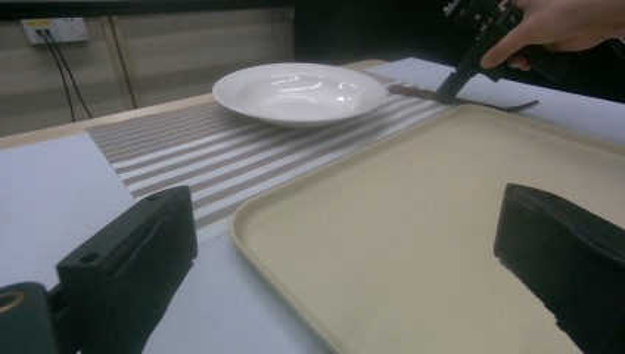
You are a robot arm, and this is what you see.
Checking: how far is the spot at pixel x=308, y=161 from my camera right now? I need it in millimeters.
314 mm
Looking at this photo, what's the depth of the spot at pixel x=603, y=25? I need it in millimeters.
322 mm
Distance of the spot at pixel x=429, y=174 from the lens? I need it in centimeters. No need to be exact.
30 cm
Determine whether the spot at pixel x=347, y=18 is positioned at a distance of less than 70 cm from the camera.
nope
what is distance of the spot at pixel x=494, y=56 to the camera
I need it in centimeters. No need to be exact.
38 cm
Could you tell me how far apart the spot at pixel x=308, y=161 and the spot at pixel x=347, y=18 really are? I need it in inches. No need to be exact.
47 in
